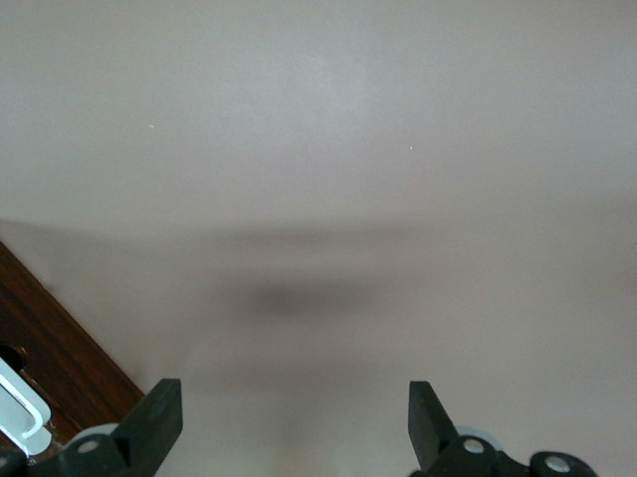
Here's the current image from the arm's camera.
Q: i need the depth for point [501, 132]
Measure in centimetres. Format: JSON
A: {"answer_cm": 50.3}
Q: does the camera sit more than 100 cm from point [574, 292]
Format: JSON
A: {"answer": false}
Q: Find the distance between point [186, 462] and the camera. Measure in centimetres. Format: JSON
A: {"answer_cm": 62.9}
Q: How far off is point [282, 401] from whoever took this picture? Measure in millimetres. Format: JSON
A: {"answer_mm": 603}
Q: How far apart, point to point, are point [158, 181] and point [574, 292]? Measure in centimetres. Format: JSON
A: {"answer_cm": 61.3}
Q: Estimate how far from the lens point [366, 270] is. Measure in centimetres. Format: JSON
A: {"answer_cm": 54.9}
